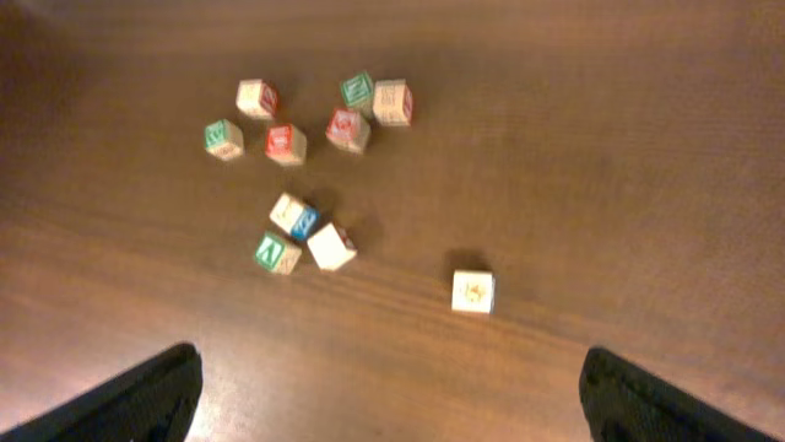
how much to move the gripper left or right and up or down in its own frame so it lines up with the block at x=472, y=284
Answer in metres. Shift 0.066 metres to the right and 0.110 metres down.
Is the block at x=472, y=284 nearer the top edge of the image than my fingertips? Yes.
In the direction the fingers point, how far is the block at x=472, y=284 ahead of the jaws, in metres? Roughly 0.200 metres.
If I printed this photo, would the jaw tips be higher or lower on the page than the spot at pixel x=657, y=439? The jaw tips are higher in the photo.
